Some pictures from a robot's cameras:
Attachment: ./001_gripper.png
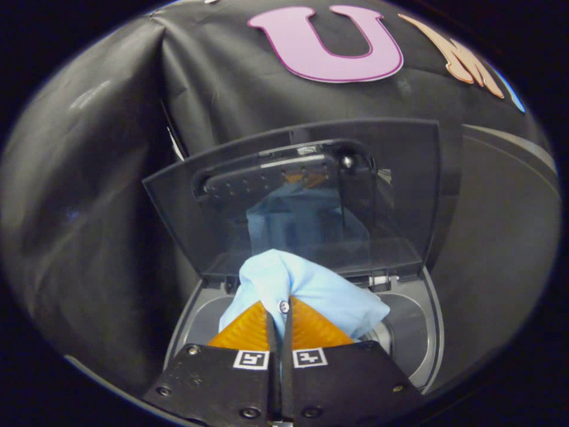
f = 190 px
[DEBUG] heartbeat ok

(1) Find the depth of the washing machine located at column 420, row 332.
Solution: ~16.0 centimeters
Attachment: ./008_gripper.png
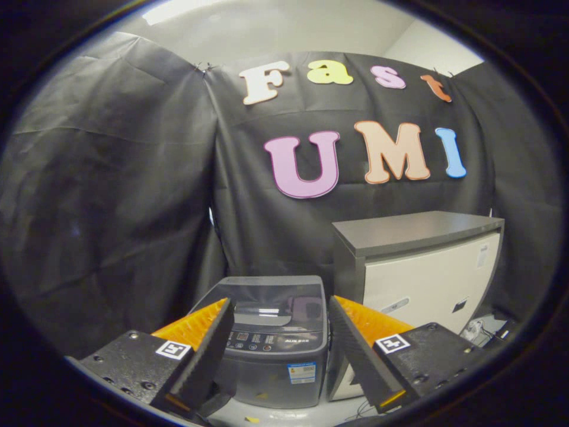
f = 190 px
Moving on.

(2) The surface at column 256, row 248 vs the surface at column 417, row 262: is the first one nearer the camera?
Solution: nope
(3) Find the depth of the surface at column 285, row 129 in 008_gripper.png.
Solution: ~67.1 centimeters
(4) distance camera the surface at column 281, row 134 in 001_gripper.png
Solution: ~15.9 centimeters
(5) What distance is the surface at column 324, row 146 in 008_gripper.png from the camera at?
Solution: ~65.7 centimeters
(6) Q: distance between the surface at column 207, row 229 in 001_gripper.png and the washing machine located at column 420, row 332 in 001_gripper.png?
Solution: ~33.0 centimeters
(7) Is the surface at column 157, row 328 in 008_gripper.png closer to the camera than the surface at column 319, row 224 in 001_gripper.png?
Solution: nope
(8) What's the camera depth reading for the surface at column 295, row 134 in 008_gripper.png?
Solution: ~67.0 centimeters
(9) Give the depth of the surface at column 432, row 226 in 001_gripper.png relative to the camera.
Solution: ~18.9 centimeters
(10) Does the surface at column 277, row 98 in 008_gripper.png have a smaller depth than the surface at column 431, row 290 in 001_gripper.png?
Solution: nope
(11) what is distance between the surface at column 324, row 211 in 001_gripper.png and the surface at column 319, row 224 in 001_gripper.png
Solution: ~2.2 centimeters
